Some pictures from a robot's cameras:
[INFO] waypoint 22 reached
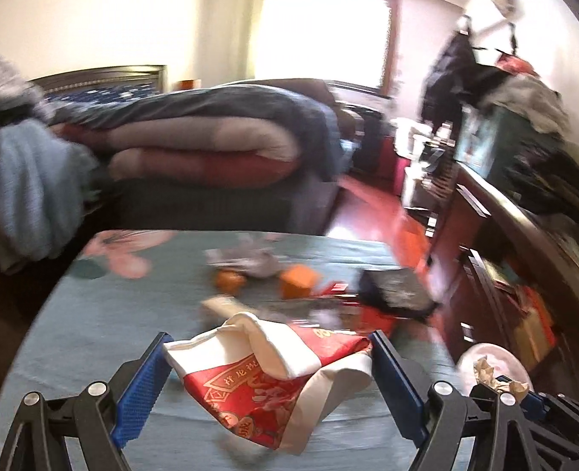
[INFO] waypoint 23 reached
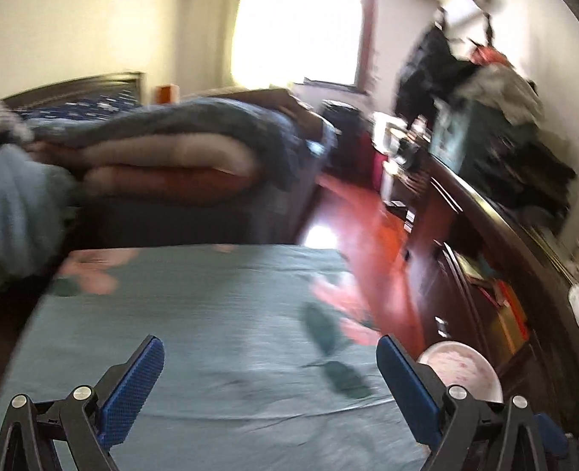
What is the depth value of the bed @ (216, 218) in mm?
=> Depth: 613 millimetres.
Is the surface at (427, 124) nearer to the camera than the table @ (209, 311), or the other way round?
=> It looks like the table @ (209, 311) is nearer.
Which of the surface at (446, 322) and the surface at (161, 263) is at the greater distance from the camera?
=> The farther one is the surface at (446, 322).
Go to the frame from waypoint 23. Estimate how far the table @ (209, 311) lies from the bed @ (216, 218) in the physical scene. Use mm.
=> Just about 317 millimetres.
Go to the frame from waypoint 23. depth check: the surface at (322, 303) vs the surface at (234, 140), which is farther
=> the surface at (234, 140)
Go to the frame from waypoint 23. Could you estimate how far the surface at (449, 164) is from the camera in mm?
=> I'd say 979 millimetres.
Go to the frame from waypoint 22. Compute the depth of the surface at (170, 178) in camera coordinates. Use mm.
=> Around 610 millimetres.
